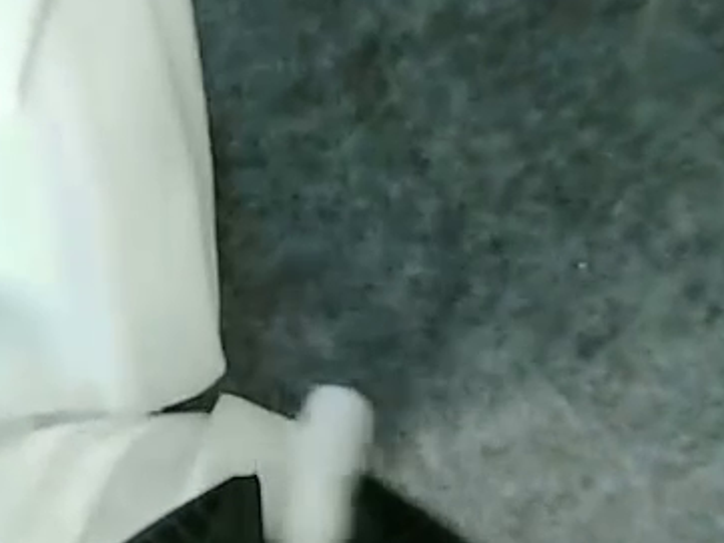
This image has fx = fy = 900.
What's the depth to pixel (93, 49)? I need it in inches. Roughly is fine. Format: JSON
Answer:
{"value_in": 4}
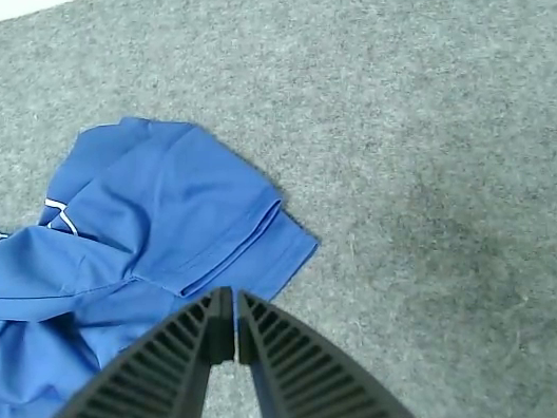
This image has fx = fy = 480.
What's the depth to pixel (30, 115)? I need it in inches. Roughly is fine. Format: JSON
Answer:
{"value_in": 17}
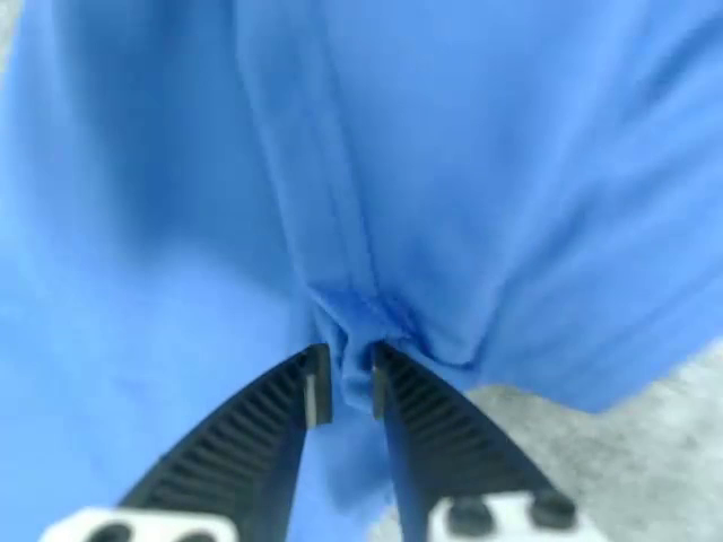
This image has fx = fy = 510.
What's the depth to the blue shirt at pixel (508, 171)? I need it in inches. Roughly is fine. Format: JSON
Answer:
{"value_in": 4}
